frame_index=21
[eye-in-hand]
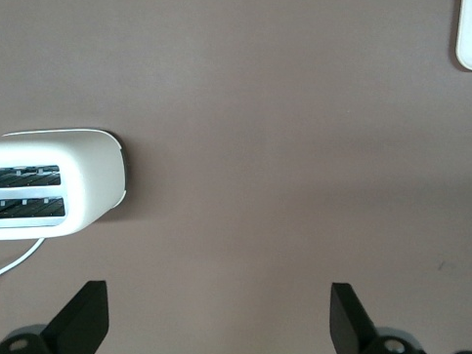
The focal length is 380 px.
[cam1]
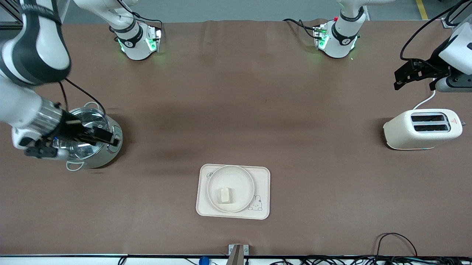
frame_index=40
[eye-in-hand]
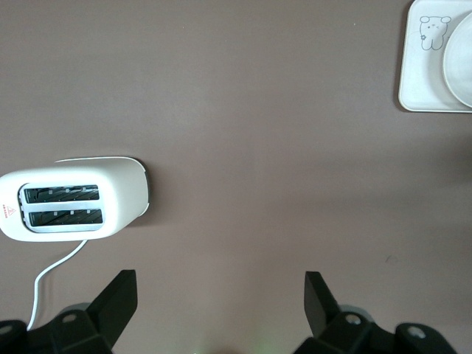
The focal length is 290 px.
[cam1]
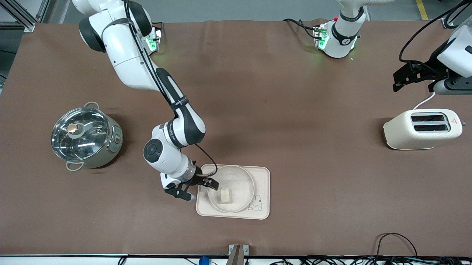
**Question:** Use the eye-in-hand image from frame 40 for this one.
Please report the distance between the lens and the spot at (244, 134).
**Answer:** ~612 mm

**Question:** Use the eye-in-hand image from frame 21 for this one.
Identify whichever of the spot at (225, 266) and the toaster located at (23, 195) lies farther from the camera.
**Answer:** the spot at (225, 266)

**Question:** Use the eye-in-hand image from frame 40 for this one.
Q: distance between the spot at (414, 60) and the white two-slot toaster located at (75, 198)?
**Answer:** ~714 mm

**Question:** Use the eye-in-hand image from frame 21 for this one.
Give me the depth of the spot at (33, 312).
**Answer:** ~704 mm

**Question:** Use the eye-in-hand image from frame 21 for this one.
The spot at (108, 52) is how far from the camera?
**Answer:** ~601 mm

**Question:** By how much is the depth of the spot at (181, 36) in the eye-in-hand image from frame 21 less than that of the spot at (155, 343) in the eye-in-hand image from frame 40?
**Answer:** 115 mm

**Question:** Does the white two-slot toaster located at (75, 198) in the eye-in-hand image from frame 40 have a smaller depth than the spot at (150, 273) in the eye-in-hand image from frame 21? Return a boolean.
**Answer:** true

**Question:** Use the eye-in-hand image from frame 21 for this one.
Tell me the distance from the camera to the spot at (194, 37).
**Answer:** ~591 mm

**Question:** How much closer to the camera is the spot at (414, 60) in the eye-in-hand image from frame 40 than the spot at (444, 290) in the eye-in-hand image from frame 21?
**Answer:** 91 mm

